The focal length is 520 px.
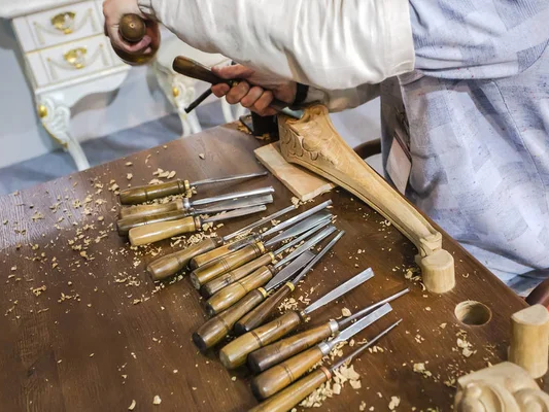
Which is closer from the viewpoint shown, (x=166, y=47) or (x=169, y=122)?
(x=166, y=47)

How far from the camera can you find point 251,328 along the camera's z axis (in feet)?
2.39

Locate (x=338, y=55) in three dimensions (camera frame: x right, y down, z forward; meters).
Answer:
(0.09, -0.22, 0.74)

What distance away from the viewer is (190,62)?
1.07m

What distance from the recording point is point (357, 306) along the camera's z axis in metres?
0.77

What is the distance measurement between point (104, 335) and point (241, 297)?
0.21 m

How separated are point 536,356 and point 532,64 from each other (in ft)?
1.41

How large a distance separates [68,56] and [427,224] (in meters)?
1.88

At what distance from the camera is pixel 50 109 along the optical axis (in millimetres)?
2253

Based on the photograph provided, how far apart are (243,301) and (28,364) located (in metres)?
0.32

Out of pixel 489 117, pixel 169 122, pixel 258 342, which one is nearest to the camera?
pixel 258 342

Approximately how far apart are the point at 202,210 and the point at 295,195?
0.59 ft

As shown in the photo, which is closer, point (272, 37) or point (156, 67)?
point (272, 37)

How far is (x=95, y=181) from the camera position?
1134mm

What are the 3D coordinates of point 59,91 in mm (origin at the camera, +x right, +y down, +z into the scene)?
(-929, -496, 2249)

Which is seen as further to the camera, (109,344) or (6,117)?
(6,117)

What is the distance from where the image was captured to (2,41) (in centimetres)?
241

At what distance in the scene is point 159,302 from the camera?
819mm

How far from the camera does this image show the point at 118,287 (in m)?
0.86

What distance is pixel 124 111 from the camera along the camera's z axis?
288 cm

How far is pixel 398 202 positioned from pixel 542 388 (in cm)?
37

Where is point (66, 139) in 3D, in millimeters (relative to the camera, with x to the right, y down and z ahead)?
(-936, -299, 2344)

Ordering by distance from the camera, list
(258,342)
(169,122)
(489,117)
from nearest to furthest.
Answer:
(258,342) → (489,117) → (169,122)
